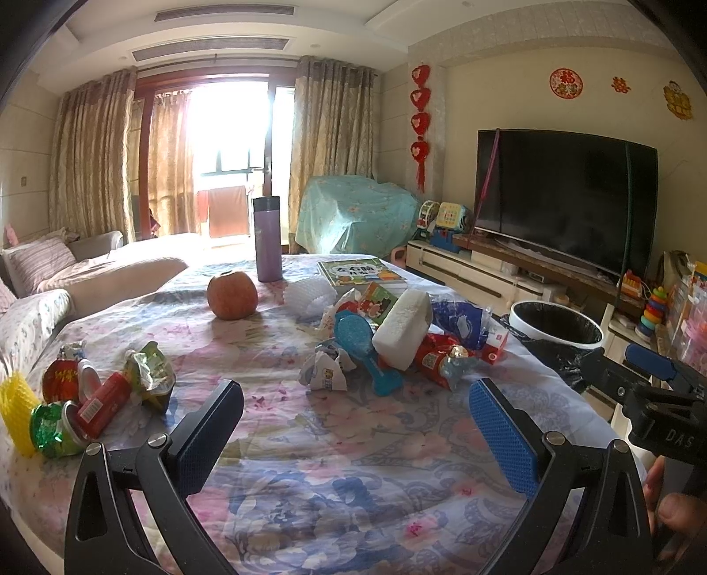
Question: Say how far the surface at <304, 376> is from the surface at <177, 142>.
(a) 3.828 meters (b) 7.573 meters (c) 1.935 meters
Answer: a

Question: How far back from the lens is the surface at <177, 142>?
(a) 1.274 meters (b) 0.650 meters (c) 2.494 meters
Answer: c

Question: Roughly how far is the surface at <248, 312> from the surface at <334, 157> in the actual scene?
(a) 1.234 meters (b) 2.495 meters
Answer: b

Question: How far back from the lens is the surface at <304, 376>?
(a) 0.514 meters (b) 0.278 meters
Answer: b

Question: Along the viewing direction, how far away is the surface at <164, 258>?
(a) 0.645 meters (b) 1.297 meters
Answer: b

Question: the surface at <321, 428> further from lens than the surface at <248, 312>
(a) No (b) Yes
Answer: a

